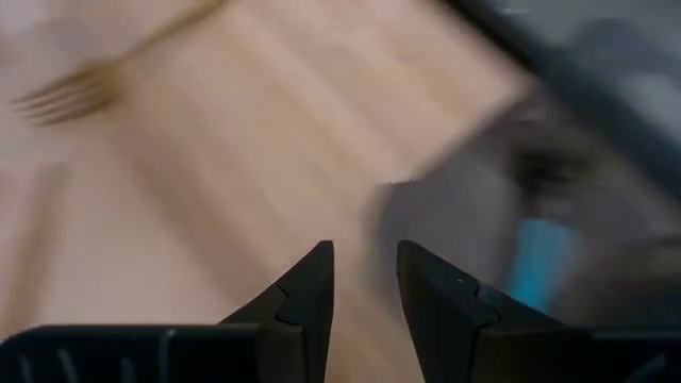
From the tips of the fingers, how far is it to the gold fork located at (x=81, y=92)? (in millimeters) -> ~227 mm
